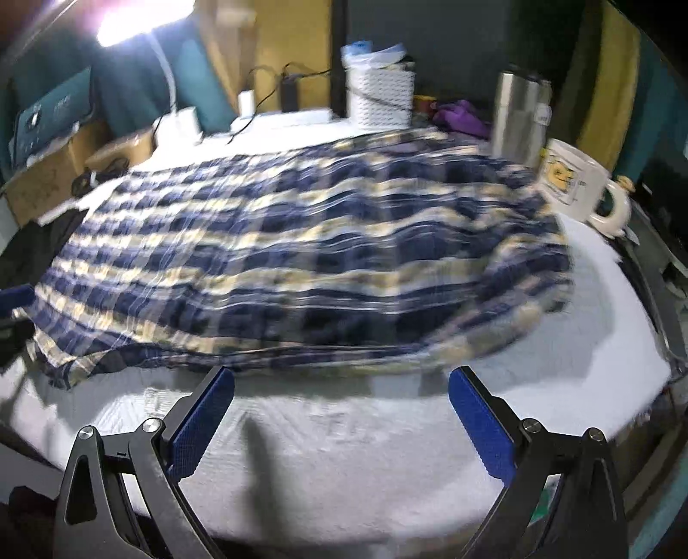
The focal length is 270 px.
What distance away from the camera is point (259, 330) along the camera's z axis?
127 millimetres

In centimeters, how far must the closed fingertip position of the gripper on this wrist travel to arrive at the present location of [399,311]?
3.9

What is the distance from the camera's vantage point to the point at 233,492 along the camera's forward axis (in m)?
0.082

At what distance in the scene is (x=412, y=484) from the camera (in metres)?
0.089

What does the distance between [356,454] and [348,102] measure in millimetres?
517

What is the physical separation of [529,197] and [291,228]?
17.2cm

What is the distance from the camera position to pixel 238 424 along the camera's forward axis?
104mm

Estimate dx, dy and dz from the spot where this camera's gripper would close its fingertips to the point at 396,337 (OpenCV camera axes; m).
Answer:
(0.025, -0.015, -0.003)

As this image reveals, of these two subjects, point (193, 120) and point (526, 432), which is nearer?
point (526, 432)

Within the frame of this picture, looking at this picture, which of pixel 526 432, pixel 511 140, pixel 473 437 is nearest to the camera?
pixel 526 432

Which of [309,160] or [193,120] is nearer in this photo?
[309,160]

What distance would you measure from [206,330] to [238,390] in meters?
0.037

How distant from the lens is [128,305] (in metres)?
0.130

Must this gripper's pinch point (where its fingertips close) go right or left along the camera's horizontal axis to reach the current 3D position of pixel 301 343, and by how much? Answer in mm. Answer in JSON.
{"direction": "left", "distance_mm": 21}

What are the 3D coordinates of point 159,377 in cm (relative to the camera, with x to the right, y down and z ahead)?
(-9.8, 4.5, 11.3)

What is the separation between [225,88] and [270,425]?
0.524m

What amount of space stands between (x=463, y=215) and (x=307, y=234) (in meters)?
0.101

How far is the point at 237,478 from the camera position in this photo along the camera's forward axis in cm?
8.7

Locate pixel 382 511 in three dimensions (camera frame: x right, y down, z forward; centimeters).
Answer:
(1.6, 8.9, 8.1)

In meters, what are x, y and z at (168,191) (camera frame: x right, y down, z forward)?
(-0.190, -0.111, 0.230)

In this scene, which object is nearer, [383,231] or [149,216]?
[383,231]

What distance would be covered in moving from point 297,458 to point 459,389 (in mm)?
74

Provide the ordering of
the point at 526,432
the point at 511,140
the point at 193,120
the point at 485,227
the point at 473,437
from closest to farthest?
the point at 526,432 → the point at 473,437 → the point at 485,227 → the point at 511,140 → the point at 193,120

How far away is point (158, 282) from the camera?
145 millimetres

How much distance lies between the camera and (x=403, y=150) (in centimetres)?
19.8

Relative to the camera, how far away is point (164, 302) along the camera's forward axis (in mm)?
134

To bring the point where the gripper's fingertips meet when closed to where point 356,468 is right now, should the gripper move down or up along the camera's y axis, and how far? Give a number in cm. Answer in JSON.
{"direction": "down", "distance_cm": 3.7}
